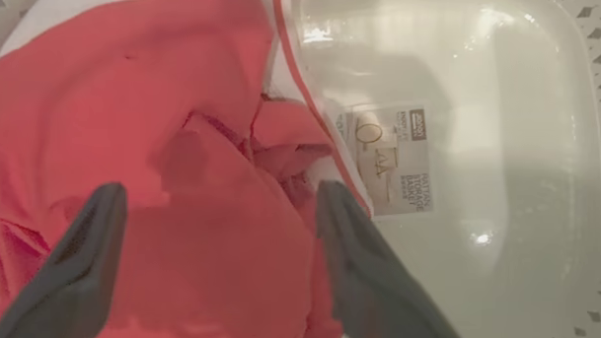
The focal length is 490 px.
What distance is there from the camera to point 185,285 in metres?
0.171

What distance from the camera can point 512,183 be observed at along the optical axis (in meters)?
0.257

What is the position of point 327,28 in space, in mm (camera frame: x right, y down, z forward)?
(13, -72, 247)

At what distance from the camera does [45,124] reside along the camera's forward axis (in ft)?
0.554

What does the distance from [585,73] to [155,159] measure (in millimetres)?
176

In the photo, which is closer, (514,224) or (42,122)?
(42,122)

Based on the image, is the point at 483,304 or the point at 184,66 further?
the point at 483,304

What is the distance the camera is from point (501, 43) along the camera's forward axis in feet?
0.792

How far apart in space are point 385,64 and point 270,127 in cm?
8.6

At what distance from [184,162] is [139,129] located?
1.9cm

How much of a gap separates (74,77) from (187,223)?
0.068 metres

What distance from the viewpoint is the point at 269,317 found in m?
0.182

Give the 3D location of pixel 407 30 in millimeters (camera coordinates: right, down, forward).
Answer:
(53, -70, 250)

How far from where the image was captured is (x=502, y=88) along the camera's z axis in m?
0.252

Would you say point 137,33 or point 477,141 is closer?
point 137,33

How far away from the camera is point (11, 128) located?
0.171 metres

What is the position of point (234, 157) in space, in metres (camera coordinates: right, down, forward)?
(-0.025, -0.004, 0.180)

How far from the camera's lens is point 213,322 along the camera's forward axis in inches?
6.90

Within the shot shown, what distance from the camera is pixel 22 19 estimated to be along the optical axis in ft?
0.571

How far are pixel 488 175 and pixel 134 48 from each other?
0.185m

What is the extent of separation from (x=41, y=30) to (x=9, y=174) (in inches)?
2.25
